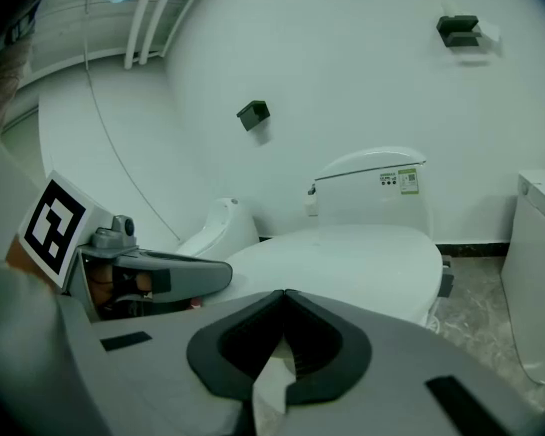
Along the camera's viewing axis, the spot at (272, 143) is 35.9 in out.
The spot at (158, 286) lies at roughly 4.2 in from the camera.
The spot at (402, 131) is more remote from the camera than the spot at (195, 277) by 12.8 in.
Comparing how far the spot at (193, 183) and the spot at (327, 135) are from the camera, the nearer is the spot at (327, 135).
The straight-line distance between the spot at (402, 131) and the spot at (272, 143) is 28.7 in.
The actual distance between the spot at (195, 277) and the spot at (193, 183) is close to 67.4 in.
